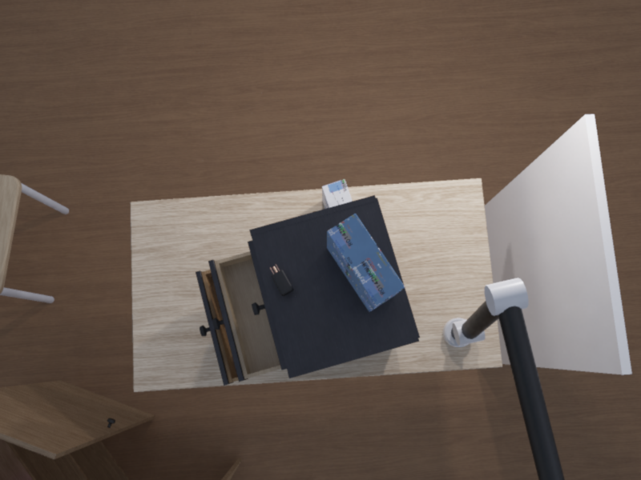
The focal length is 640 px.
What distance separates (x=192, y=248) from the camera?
182.3cm

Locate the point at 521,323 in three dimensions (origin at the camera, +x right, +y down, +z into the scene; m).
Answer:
(0.382, 0.160, 1.218)

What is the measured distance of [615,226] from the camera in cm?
269.1

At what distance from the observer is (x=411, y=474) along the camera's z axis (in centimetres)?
253.2

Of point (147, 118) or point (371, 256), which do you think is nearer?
point (371, 256)

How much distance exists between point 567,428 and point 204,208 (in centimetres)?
172.4

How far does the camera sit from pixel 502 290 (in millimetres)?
1219

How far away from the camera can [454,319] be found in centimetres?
174.9

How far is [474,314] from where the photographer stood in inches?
56.46

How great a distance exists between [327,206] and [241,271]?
0.342 m

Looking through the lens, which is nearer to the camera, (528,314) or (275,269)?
(275,269)

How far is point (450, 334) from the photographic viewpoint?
68.53 inches

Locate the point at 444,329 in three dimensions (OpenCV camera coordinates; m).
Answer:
(0.340, 0.246, 1.757)

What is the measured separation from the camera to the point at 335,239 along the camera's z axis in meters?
1.134

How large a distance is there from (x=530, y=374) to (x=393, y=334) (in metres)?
0.272

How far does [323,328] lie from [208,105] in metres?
1.759

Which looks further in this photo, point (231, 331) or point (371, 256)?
point (231, 331)
